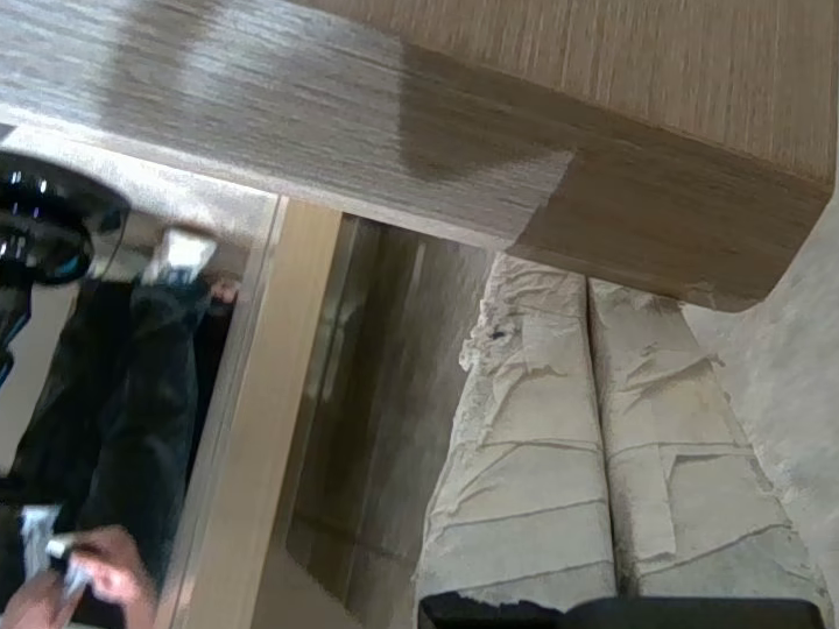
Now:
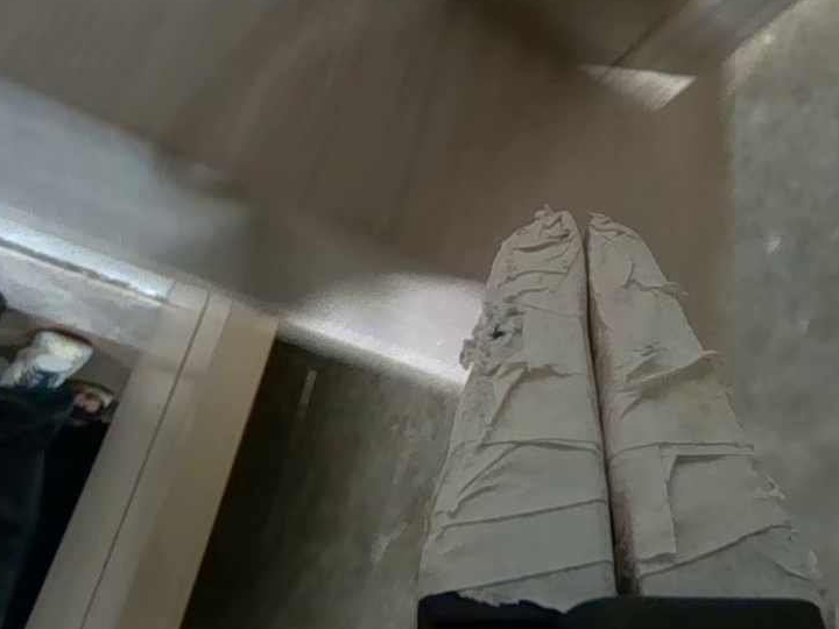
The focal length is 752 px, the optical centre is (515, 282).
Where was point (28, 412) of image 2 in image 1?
[171, 306]
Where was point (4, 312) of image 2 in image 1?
[130, 213]
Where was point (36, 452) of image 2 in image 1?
[184, 340]
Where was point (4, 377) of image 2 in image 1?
[145, 275]
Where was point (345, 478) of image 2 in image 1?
[436, 352]
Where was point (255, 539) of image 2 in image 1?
[369, 415]
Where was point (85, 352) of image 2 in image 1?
[210, 245]
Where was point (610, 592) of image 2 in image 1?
on the gripper
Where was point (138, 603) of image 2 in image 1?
[233, 484]
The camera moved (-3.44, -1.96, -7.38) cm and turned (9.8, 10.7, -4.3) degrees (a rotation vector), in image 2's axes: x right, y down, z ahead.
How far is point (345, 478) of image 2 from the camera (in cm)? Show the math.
Match in image 1: (436, 352)
Lens distortion: small
With the camera's turn undone = (436, 352) rotated by (-9.8, -10.7, 4.3) degrees = (274, 479)
Disparity in x = 274 - 345 = -71 px
Pixels from centre = 274 - 515 = -241 px
Depth = (focal length × move right - pixels from centre × move ahead) / disparity = (752 × (-3.44) - (-241) × (-7.38)) / (-71) = (-2586.88 - 1778.58) / (-71) = -4365.46 / (-71) = 61.5 cm
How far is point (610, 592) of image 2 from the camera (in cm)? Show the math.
Match in image 1: it moves with the camera, so can't triangulate
Depth ≈ 7.2 cm
